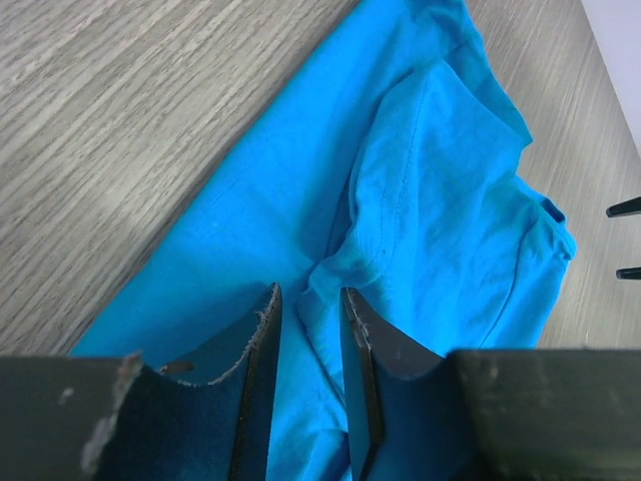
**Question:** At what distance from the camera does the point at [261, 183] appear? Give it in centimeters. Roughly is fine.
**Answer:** about 15 centimeters

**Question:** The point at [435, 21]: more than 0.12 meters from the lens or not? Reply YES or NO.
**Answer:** YES

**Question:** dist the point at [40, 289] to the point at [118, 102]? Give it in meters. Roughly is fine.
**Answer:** about 0.06 meters

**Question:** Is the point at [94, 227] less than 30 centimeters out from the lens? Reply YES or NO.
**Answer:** YES

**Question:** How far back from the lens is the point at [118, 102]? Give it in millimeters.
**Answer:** about 128 millimeters

